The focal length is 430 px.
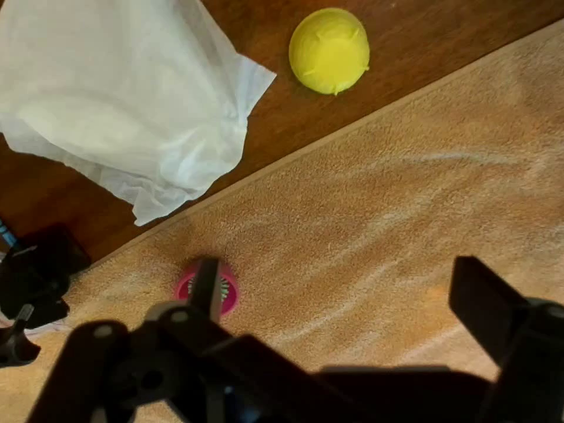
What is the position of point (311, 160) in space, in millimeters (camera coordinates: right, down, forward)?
(24, -44, 371)

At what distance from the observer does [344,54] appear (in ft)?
0.99

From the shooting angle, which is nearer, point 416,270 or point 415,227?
point 415,227

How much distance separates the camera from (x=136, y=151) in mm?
316

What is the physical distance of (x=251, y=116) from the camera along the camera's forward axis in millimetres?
350

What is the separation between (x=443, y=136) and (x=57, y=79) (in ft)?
1.00

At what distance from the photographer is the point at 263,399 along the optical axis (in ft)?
0.26

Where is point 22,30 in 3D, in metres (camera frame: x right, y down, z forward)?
(-0.181, -0.126, 0.292)

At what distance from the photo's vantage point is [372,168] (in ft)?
1.25

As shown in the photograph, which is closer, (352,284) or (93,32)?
(93,32)

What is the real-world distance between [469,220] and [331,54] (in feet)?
0.72

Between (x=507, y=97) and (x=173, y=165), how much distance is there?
27.3 centimetres

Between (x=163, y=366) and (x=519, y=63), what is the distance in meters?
0.35

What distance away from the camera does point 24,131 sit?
318 mm

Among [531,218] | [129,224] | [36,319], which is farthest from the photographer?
[531,218]

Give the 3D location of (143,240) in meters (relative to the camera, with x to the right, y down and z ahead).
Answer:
(-0.129, 0.027, 0.395)

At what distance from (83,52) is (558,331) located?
0.31m

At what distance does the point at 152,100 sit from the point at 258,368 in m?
0.26

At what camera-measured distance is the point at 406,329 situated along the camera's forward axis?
1.601ft

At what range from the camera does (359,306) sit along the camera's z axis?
0.46 m

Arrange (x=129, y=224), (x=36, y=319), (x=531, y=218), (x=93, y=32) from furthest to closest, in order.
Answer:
(x=531, y=218) > (x=129, y=224) > (x=36, y=319) > (x=93, y=32)

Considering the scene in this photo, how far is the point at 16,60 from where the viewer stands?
0.30 m

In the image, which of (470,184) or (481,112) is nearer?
(481,112)
